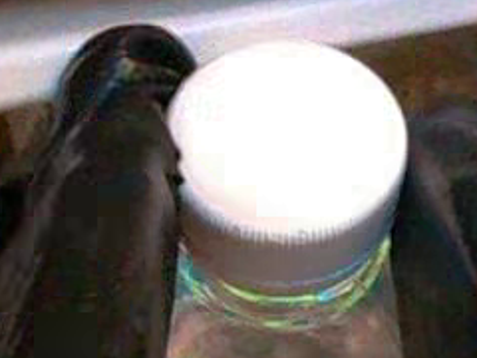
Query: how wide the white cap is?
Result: Approximately 2.4 centimetres.
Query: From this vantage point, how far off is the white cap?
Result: Approximately 8.7 centimetres.
